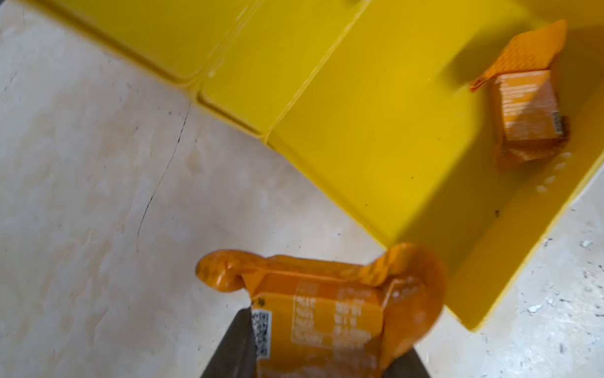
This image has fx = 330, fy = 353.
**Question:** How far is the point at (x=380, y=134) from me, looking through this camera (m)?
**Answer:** about 0.234 metres

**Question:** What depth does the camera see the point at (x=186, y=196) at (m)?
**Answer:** about 0.266 metres

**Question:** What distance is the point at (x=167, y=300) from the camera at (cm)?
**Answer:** about 26.4 centimetres

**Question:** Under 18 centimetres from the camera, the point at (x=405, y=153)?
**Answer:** nope

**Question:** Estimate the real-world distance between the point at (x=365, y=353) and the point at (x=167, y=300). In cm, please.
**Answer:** about 22.4 centimetres

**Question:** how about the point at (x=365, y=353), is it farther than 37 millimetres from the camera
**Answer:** yep

